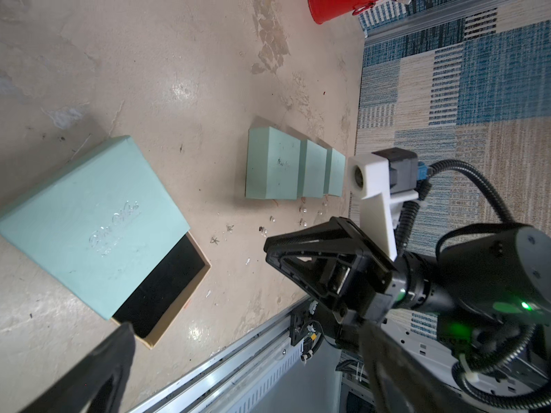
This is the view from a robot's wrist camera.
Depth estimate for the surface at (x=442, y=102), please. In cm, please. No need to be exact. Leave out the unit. 69
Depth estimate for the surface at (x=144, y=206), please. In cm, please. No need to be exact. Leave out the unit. 16
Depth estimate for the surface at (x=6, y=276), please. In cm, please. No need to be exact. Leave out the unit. 13
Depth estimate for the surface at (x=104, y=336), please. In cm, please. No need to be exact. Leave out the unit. 18
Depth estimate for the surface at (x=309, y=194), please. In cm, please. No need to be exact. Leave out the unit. 41
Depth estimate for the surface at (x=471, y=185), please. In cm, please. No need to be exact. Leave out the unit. 66
